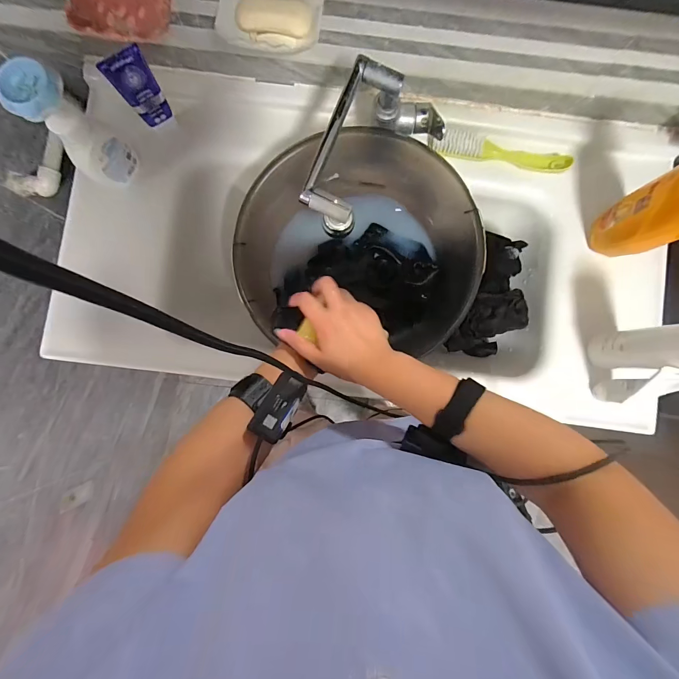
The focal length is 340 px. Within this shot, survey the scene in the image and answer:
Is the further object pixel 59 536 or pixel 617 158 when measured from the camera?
pixel 59 536

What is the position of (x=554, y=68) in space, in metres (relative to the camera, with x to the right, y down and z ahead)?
(0.304, -0.384, 0.486)

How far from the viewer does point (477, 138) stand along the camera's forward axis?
0.563 m

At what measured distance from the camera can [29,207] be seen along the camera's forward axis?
2.292ft

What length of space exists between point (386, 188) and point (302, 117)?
0.189 m

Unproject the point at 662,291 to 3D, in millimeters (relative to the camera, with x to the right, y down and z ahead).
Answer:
(541, -80, 575)

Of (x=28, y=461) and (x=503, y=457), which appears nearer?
(x=503, y=457)

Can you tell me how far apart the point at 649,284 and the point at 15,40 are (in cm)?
113.7

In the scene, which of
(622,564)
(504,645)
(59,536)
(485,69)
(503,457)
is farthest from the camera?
(59,536)

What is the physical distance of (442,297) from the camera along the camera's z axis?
61.1 centimetres

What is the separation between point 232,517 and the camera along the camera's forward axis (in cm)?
25.6

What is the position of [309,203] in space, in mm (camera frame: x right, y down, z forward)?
(-39, -177, 448)

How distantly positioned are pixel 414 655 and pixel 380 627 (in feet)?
0.066

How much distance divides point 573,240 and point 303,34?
51.3cm

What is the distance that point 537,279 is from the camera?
0.615m

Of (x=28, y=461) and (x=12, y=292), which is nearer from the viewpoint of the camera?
(x=12, y=292)

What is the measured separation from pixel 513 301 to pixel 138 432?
3.928ft

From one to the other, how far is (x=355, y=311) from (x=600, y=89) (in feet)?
1.672

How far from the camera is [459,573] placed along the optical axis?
21.1cm

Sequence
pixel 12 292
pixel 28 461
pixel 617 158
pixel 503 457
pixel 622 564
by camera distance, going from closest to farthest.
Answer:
pixel 622 564 < pixel 503 457 < pixel 617 158 < pixel 12 292 < pixel 28 461

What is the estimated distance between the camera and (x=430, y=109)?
502mm

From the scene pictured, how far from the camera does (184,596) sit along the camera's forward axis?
195 millimetres

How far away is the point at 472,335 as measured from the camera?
609mm
